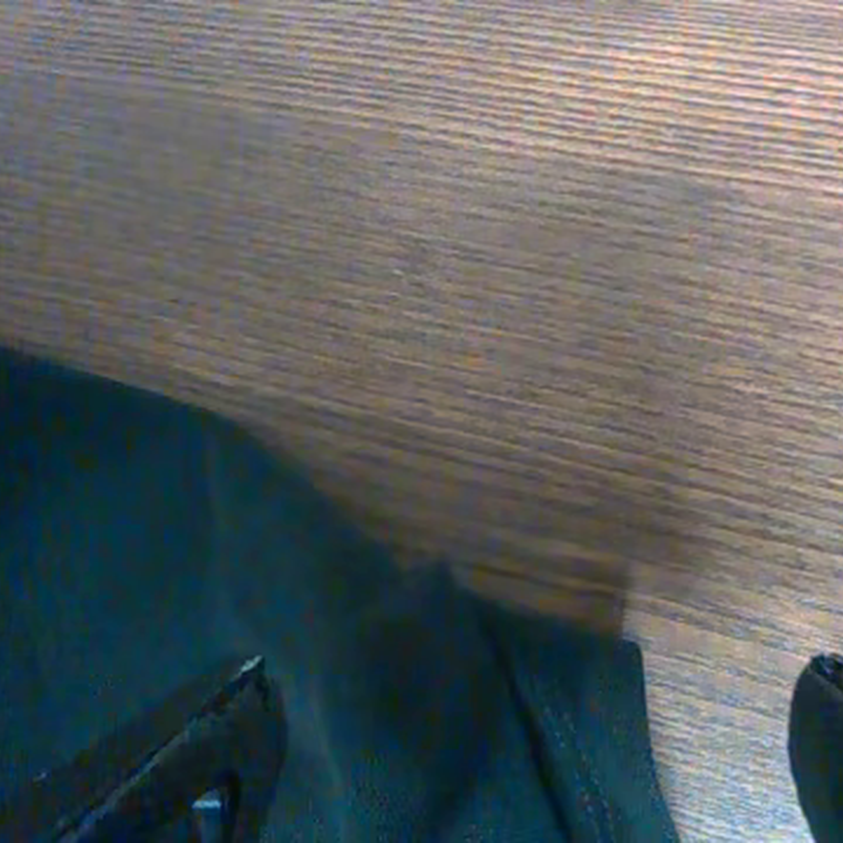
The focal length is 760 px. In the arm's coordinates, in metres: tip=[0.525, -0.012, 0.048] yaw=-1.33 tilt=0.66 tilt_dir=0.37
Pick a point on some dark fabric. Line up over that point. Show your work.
Dark fabric: at (57, 542)
Spot straight below the gripper: (558, 662)
Offset right in the picture ≈ -0.107 m
Offset up in the picture ≈ 0.022 m
Picture right, in the arm's axes = (cos(yaw), sin(yaw)) = (cos(-1.33), sin(-1.33)) = (0.238, -0.971)
Picture up, in the arm's axes = (-sin(yaw), cos(yaw)) = (0.971, 0.238)
Move = offset right × picture right + offset up × picture up = -0.107 × (0.238, -0.971) + 0.022 × (0.971, 0.238) = (-0.004, 0.109) m
New position = tip + move = (0.525, -0.012) + (-0.004, 0.109) = (0.521, 0.097) m
Distance to move = √((-0.004)² + 0.109²) = 0.109 m
Lined up to begin with (within 0.02 m)? 0.109 ≥ 0.02, so no
